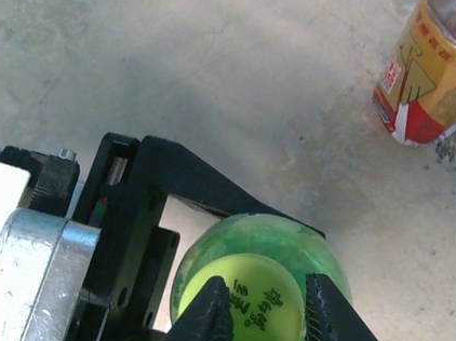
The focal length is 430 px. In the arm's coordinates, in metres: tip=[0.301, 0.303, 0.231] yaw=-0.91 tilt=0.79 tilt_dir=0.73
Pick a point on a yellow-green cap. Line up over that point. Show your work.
Yellow-green cap: at (266, 301)
Going straight down, the gripper lands at: (269, 297)
Error right in the image ≈ -0.001 m
Error up in the image ≈ -0.001 m
Image right, in the arm's axes = (cos(yaw), sin(yaw)) = (cos(-0.91), sin(-0.91)) = (0.614, -0.790)
Image up, in the arm's axes = (-sin(yaw), cos(yaw)) = (0.790, 0.614)
Move = error right · image right + error up · image up = -0.001 · (0.614, -0.790) + (-0.001) · (0.790, 0.614) = (-0.001, 0.000) m
New position = tip + move = (0.301, 0.303) + (-0.001, 0.000) = (0.300, 0.303) m
Distance to move = √((-0.001)² + 0.000²) = 0.001 m
Lined up before moving (within 0.02 m)? 0.001 < 0.02, so yes
